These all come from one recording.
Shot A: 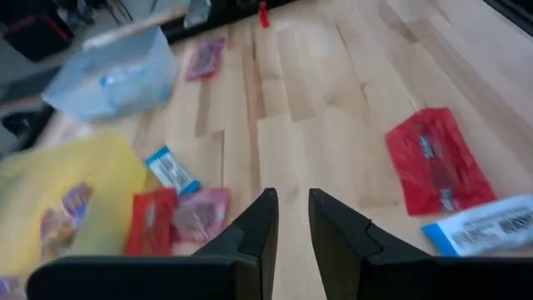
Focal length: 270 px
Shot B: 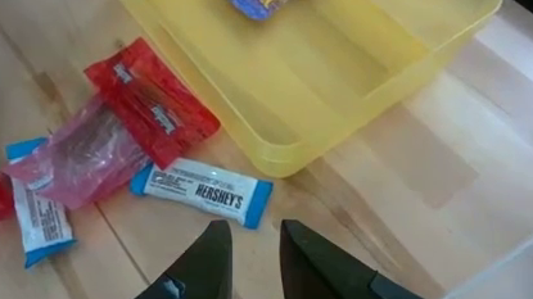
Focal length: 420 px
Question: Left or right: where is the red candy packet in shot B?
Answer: Left

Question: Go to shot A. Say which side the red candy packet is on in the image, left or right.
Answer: Right

